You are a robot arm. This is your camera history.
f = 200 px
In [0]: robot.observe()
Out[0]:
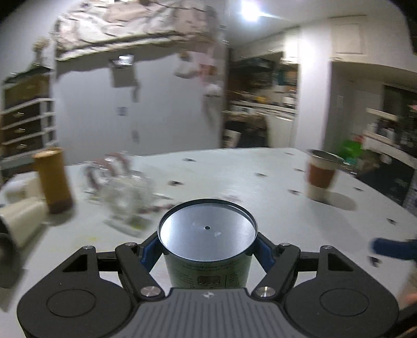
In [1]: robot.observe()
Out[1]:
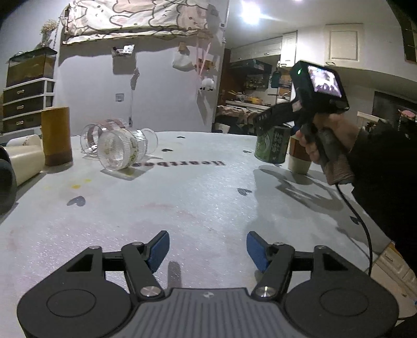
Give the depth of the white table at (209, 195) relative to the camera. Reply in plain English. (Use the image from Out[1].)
That's 289 millimetres.
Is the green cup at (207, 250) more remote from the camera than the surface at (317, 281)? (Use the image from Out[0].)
yes
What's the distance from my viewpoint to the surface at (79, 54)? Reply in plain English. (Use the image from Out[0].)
The surface at (79, 54) sits about 740 millimetres away.
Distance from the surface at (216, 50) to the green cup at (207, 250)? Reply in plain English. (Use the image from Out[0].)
Around 1339 millimetres.
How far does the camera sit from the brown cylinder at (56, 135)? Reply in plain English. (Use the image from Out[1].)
Somewhere near 300 millimetres.
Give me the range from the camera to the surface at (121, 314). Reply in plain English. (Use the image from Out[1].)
Looks like 46 millimetres.
